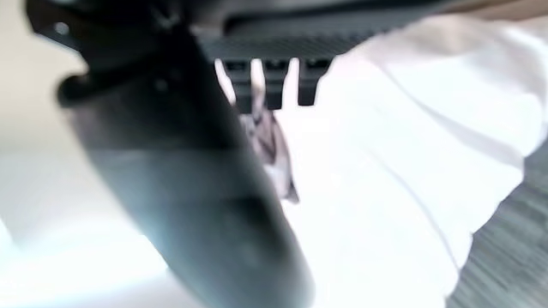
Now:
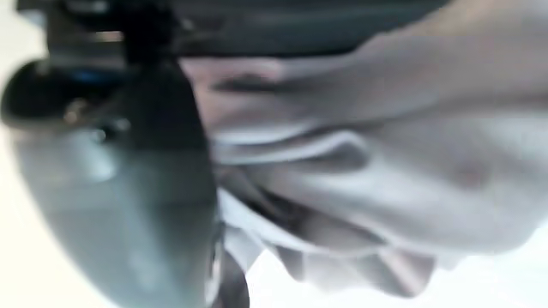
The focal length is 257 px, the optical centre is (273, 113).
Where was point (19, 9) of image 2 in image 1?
on the gripper
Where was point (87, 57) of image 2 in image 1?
on the gripper
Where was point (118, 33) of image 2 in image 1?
on the gripper
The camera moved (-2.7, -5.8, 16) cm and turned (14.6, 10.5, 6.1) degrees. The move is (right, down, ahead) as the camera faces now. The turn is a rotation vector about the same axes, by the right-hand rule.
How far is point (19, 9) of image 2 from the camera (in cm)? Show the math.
In image 1: it moves with the camera, so can't triangulate
Depth by eye ≈ 5.0 cm
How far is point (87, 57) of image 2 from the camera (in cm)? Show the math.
In image 1: it moves with the camera, so can't triangulate
Depth by eye ≈ 4.8 cm
